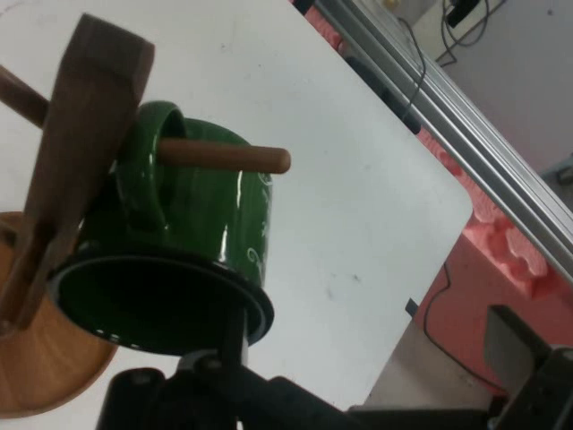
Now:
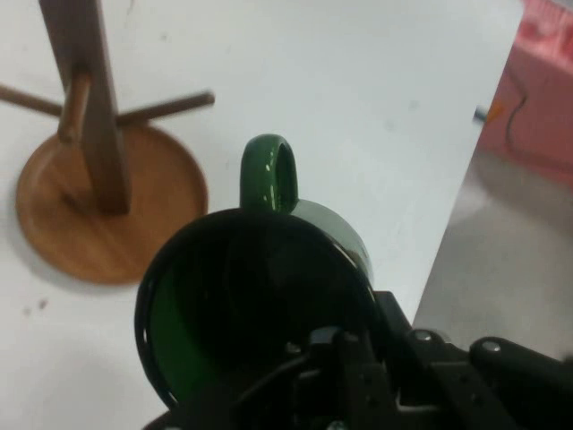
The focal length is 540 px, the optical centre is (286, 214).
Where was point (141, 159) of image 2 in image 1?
hidden
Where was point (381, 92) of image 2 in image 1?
[329, 259]
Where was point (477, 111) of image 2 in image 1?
[409, 304]
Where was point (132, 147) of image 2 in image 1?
hidden
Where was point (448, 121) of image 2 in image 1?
[382, 305]
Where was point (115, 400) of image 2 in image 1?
out of view
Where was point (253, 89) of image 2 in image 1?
hidden
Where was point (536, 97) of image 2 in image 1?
[453, 275]
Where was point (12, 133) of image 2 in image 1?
out of view
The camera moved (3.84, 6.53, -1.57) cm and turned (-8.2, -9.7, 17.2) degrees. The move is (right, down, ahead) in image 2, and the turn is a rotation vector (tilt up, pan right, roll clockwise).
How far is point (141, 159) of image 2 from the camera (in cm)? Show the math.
In image 1: hidden, so can't triangulate
Depth ≈ 47.0 cm
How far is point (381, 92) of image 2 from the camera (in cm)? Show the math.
In image 1: (329, 259)
Lens distortion: small
With the camera's turn undone = (329, 259) rotated by (8.2, 9.7, -17.2) degrees = (422, 154)
Shift in y = 154 - 92 = 62 px
Pixels from centre = 154 - 214 = -60 px
Depth = (focal length · move down - pixels from centre · move ahead) / shift = (540 · 6.53 - (-60) · (-1.57)) / 62 = (3526.2 - 94.2) / 62 = 3432 / 62 = 55.4 cm
